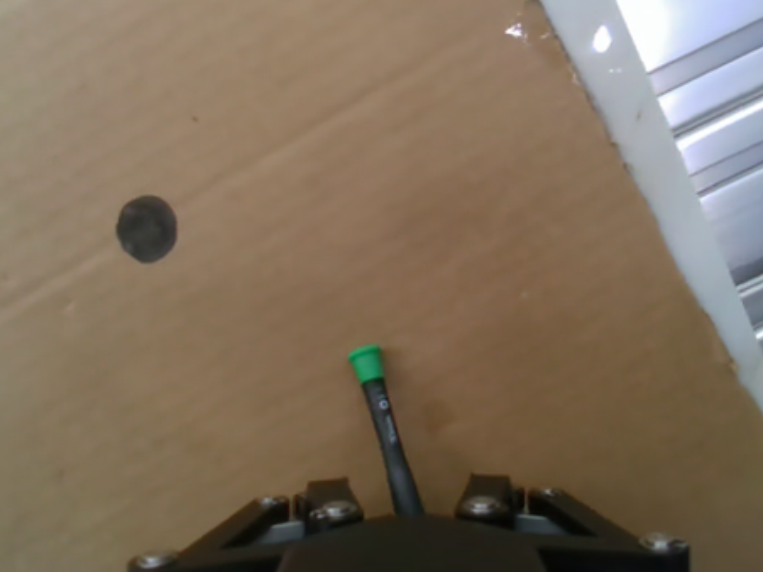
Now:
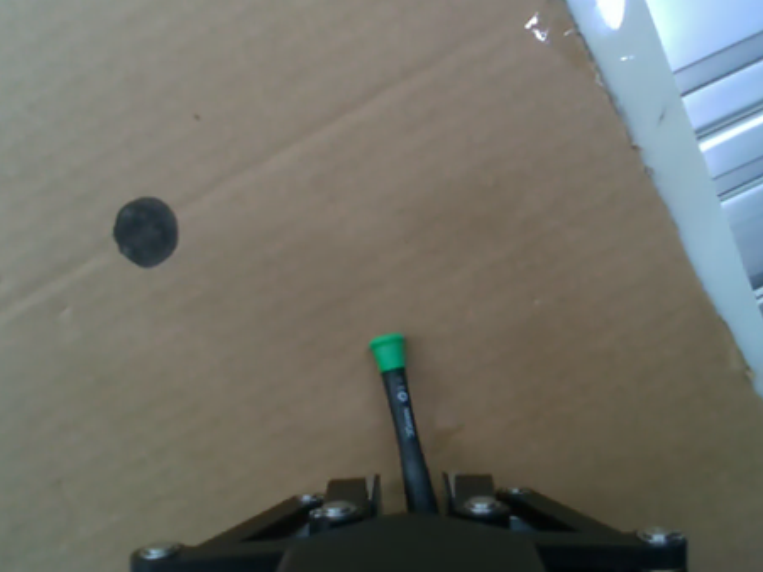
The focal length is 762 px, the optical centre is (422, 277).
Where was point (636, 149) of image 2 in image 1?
[615, 146]
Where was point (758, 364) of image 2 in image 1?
[742, 357]
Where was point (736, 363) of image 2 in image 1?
[721, 354]
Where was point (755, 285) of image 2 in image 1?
[740, 277]
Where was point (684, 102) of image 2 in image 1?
[660, 101]
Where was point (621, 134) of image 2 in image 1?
[600, 131]
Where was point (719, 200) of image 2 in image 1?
[699, 195]
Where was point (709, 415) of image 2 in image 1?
[695, 407]
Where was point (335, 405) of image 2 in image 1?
[327, 397]
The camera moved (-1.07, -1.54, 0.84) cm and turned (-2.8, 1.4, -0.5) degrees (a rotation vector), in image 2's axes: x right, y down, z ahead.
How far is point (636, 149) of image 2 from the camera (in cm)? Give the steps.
Match in image 1: (615, 146)
Lens distortion: small
Without the rotation = (615, 146) rotated by (2.8, -1.4, 0.5) degrees = (598, 110)
Parallax in y = 110 - 149 = -39 px
Pixels from centre = 110 - 277 = -167 px
Depth = (focal length * move down - pixels from centre * move ahead) / parallax = (762 * (-1.54) - (-167) * 0.84) / (-39) = (-1173.48 - (-140.28)) / (-39) = -1033.2 / (-39) = 26.5 cm
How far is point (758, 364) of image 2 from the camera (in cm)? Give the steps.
Match in image 1: (742, 357)
Lens distortion: small
Without the rotation = (742, 357) rotated by (2.8, -1.4, 0.5) degrees = (719, 322)
Parallax in y = 322 - 364 = -42 px
Pixels from centre = 322 - 277 = 45 px
Depth = (focal length * move down - pixels from centre * move ahead) / parallax = (762 * (-1.54) - 45 * 0.84) / (-42) = (-1173.48 - 37.8) / (-42) = -1211.28 / (-42) = 28.8 cm
